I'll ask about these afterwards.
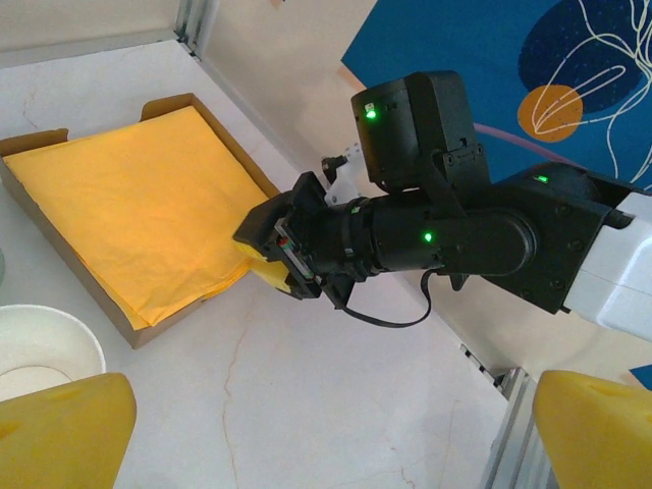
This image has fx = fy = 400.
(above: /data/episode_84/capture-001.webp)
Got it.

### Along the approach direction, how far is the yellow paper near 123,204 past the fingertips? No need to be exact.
About 29 centimeters.

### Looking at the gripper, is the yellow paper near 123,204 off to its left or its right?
The yellow paper near 123,204? left.

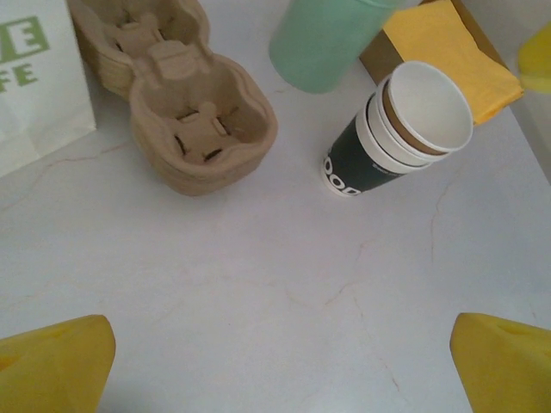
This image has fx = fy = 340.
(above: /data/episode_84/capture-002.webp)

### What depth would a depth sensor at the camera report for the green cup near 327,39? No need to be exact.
Roughly 36 centimeters from the viewpoint.

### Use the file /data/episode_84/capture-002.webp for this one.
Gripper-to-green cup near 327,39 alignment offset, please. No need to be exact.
Move 5 centimeters to the right and 8 centimeters up.

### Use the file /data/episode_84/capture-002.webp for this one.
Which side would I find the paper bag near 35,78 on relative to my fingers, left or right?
Left, I think.

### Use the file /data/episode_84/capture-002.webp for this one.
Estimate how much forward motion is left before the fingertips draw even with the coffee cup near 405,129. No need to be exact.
About 20 centimeters, forward only.

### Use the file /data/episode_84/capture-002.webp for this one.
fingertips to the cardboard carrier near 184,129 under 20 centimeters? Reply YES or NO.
NO

